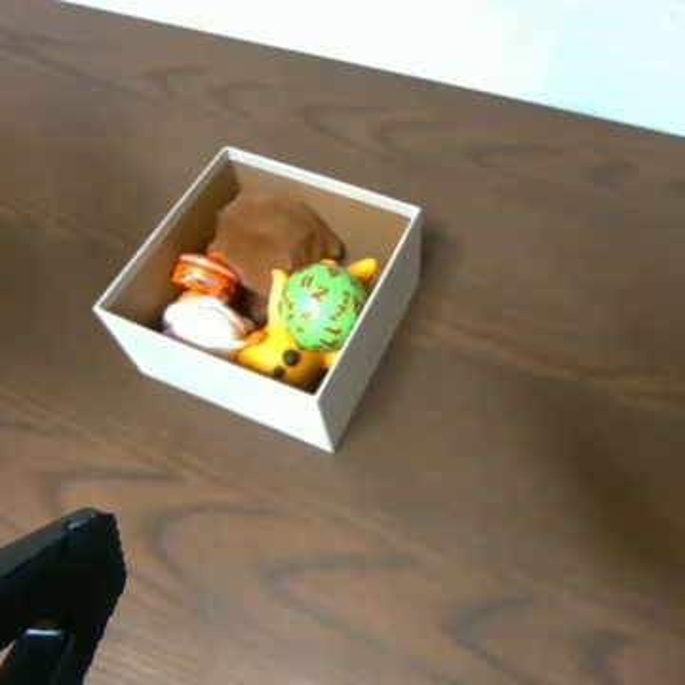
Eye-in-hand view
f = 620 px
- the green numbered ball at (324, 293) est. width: 5 cm
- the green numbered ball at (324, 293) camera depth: 43 cm
